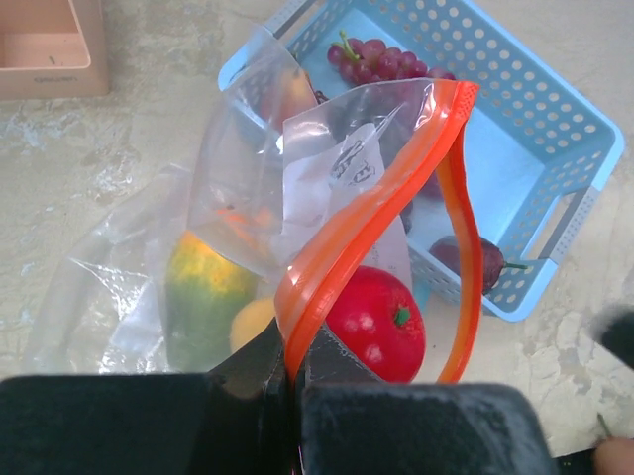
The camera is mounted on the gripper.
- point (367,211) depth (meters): 0.092
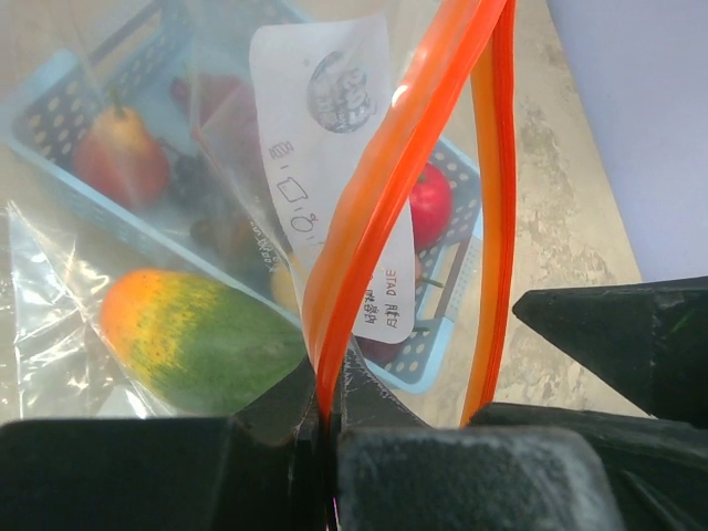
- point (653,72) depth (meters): 0.627
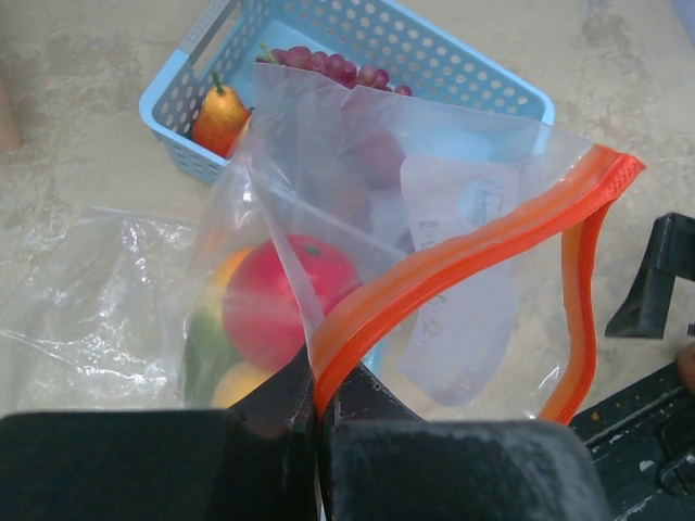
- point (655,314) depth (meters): 0.335
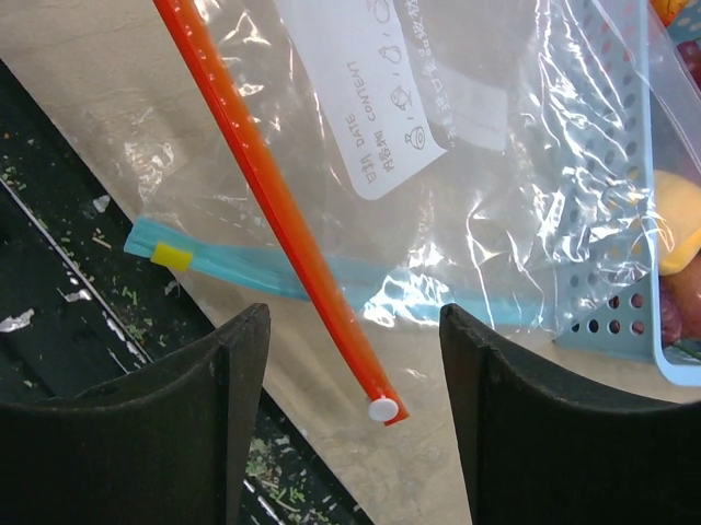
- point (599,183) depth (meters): 0.260
